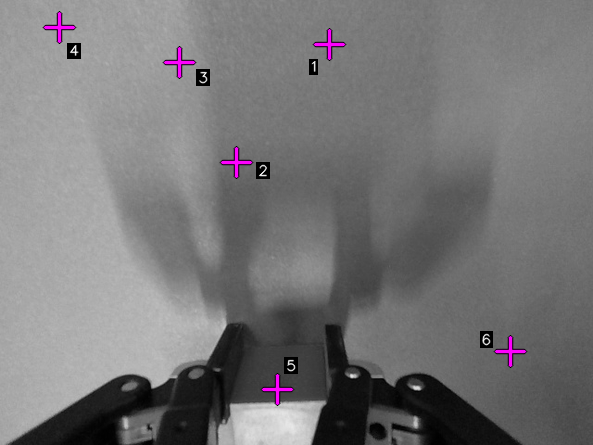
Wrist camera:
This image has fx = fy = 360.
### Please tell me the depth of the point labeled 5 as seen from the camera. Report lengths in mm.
126

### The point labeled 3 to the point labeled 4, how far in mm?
36

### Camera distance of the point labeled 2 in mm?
127

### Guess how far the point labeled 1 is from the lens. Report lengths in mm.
116

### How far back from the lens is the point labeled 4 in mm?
108

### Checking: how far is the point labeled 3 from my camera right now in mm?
114

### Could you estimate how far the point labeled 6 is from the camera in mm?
167

